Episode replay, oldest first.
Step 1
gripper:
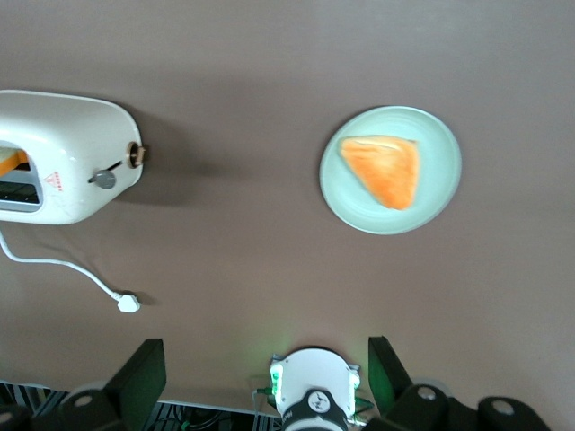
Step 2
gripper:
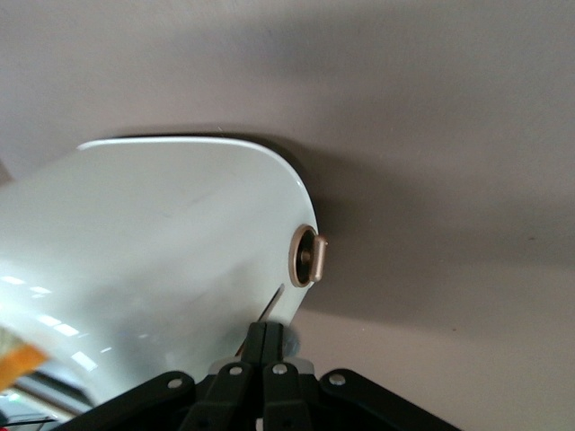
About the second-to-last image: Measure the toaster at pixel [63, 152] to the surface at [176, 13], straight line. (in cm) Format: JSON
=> {"answer_cm": 23.1}
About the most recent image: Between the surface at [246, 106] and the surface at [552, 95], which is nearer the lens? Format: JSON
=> {"answer": "surface at [552, 95]"}
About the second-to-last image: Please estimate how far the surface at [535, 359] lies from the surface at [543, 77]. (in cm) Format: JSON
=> {"answer_cm": 54.8}
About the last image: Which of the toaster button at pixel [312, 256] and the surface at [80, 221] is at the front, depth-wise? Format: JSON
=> {"answer": "surface at [80, 221]"}
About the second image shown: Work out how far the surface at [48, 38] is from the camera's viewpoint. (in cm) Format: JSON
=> {"answer_cm": 26.6}
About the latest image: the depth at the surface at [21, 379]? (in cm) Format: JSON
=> {"answer_cm": 20.2}
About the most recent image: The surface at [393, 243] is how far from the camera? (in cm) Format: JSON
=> {"answer_cm": 24.0}
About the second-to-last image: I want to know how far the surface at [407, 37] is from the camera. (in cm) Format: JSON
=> {"answer_cm": 44.7}
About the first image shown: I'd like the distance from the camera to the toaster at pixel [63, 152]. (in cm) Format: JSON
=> {"answer_cm": 38.0}
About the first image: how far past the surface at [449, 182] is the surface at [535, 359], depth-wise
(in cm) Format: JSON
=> {"answer_cm": 16.8}
